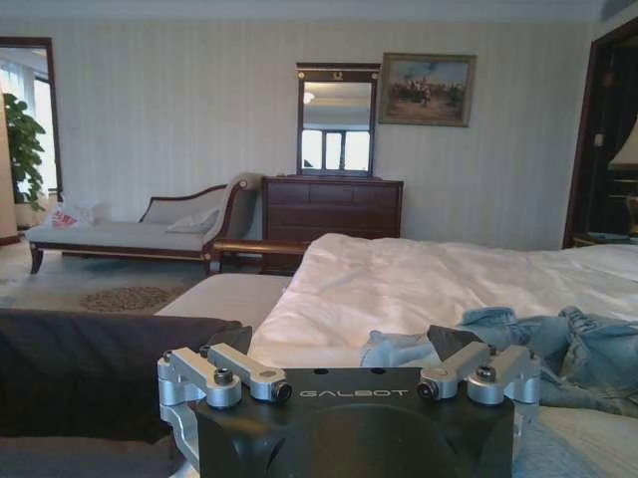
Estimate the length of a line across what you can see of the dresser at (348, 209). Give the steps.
Actual span ≈ 113.6 cm
Opposite edges: (263, 207), (400, 211)
Apparent span = √((400 - 263)² + (211 - 207)²) = 137 px
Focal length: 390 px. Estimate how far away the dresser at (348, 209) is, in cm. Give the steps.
Depth = focal length · actual span / apparent span = 390 · 113.6 / 137 = 323.4 cm
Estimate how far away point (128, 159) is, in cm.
378.8
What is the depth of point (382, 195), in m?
3.210
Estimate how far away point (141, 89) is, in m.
3.673
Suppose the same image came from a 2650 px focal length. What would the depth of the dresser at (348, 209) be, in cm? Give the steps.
Depth = focal length · actual span / apparent span = 2650 · 113.6 / 137 = 2197.4 cm
